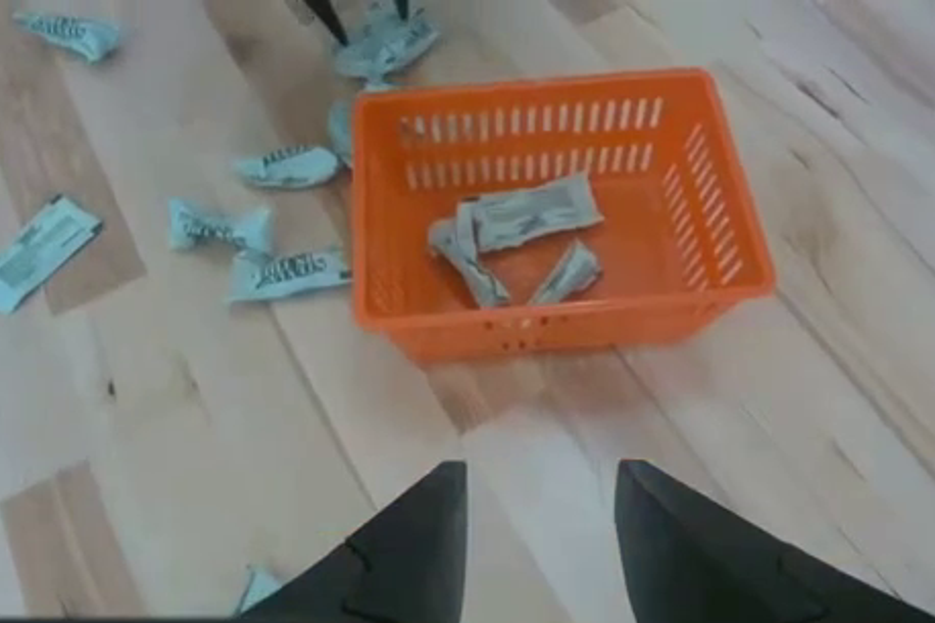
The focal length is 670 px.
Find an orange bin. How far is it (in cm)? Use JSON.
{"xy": [458, 141], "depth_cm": 29.9}
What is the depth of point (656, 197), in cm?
32.0
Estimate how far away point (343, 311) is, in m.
0.303
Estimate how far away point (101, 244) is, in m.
0.321
